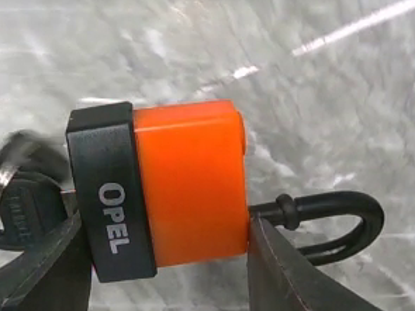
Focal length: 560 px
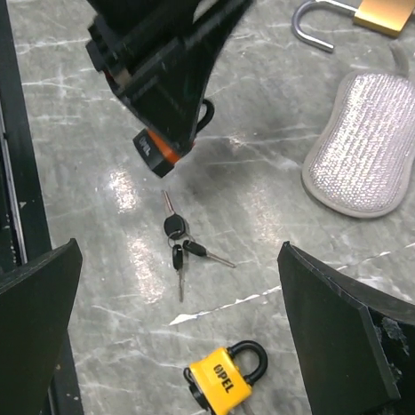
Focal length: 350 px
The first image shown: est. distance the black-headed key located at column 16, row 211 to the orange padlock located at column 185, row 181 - 5 cm
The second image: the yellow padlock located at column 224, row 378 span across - 4 cm
